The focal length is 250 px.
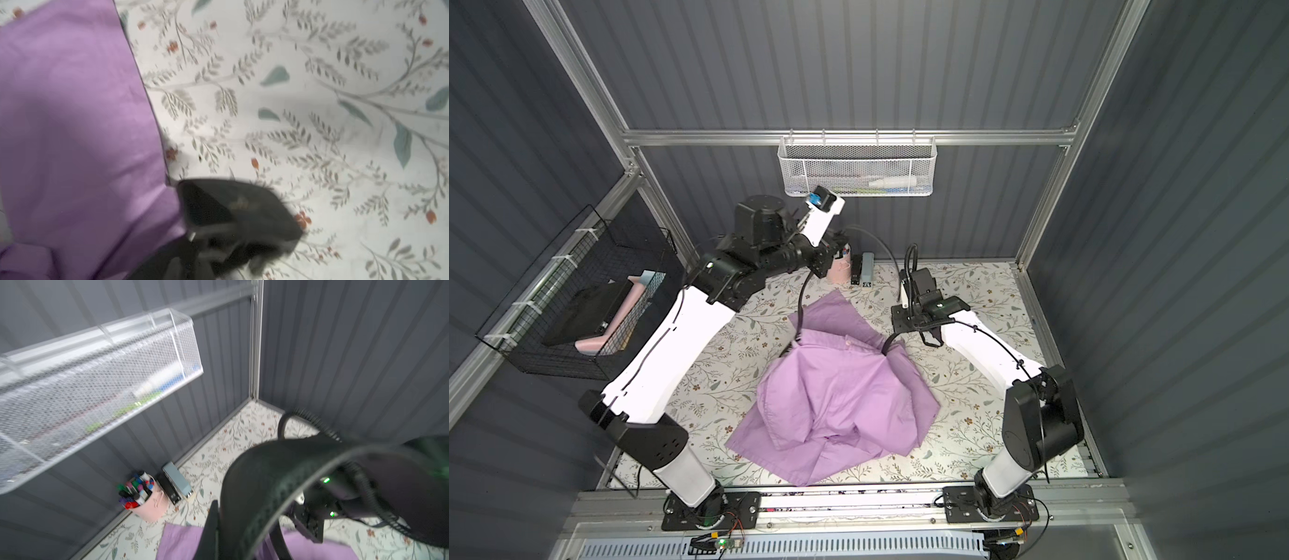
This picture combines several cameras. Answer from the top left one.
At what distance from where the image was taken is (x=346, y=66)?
26.9cm

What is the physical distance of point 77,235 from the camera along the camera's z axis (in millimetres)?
237

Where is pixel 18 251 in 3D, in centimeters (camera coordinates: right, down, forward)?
(-20.2, 10.3, 22.1)

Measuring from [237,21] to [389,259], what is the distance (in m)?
0.258

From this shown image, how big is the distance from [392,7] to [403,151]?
0.140m

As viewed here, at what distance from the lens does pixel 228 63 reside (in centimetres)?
27.0

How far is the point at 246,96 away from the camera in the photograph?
26.4 cm

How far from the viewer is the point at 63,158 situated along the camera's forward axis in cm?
25.2

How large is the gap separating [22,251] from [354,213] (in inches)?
12.56

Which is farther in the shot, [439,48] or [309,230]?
[439,48]

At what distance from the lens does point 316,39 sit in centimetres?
27.3

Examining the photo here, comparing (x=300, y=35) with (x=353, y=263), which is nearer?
(x=353, y=263)

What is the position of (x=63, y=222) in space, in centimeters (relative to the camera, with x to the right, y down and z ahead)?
(-16.9, 8.1, 24.0)

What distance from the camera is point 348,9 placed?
0.278 metres

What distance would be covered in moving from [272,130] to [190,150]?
0.280ft

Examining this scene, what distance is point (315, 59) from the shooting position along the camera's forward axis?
27.0 cm

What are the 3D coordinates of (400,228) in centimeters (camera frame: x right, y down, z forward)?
(15.4, 7.3, 24.7)

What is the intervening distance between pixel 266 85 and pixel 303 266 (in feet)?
0.539

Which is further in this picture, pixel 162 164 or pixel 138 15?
pixel 138 15

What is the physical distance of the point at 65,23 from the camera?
0.899 ft

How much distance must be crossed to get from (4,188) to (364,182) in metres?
0.377
